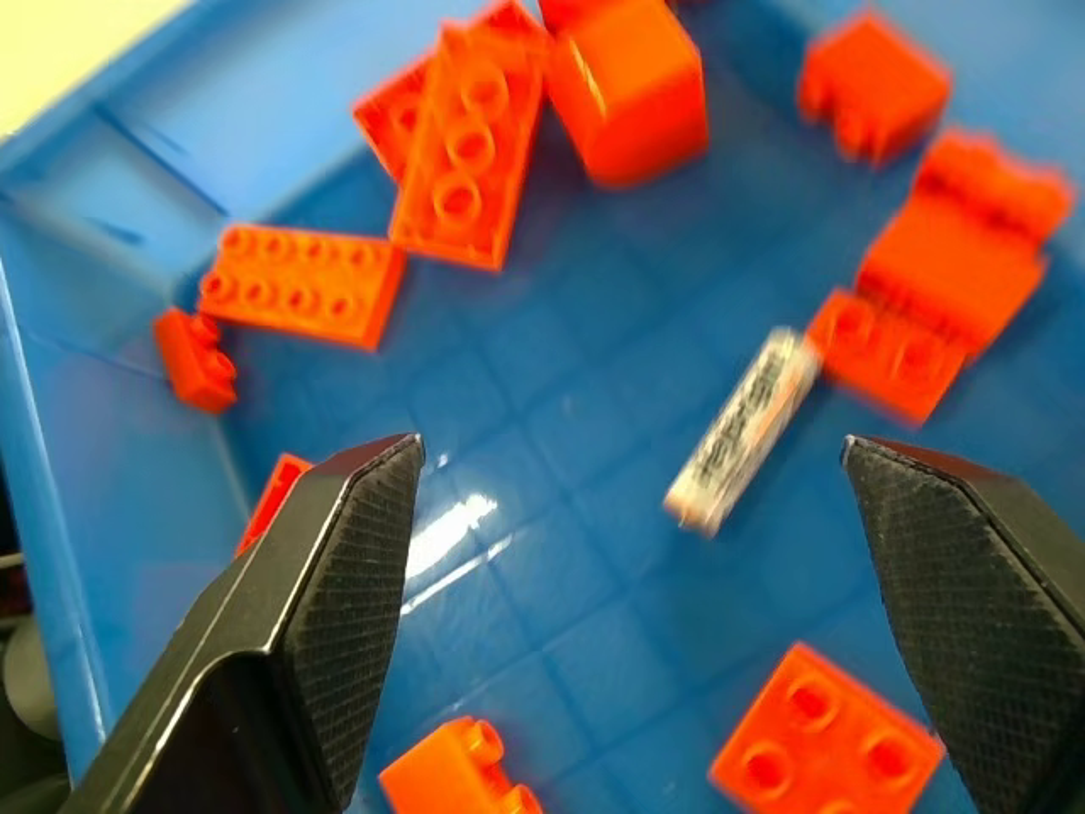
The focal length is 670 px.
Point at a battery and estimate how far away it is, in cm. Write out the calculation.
Pixel: (714, 479)
Opposite edges: (683, 526), (804, 339)
Size in pixels = sqrt((804 - 683)^2 + (526 - 339)^2) = 223 px
Real size: about 5.1 cm
Distance from the camera = focal length * real size / size in pixels = 670 * 5.1 / 223 = 15.3 cm
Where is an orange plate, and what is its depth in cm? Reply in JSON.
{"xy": [819, 747], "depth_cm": 12.4}
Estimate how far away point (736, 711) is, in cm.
13.8
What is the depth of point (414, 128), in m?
0.192
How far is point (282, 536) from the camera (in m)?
0.068
